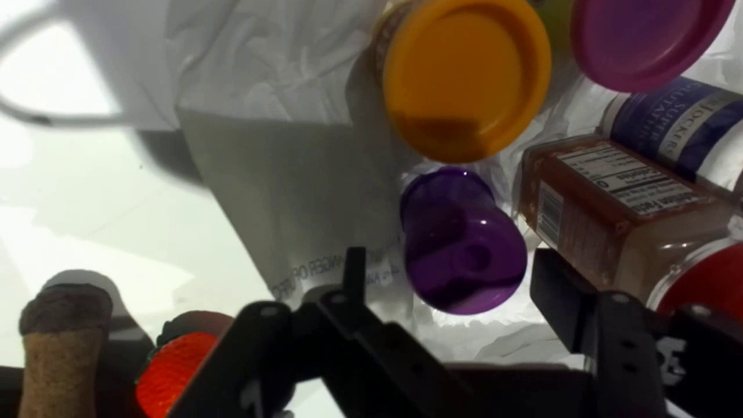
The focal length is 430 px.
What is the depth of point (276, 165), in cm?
13.8
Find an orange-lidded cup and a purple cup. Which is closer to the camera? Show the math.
Orange-lidded cup: pixel (462, 58), depth ≈ 12.2 cm
Purple cup: pixel (465, 247), depth ≈ 15.2 cm
Compare the depths: 12.2 < 15.2
Closer to the camera: orange-lidded cup
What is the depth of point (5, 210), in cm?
16.9
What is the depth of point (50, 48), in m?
0.144
